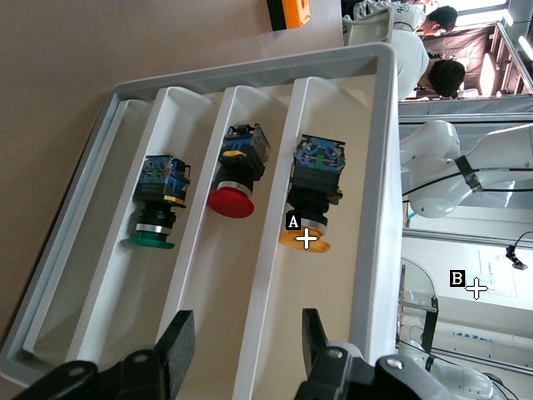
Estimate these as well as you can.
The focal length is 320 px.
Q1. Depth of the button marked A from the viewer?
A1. ~0.218 m

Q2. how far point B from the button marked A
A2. ~3.596 m

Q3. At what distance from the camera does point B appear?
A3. ~3.105 m

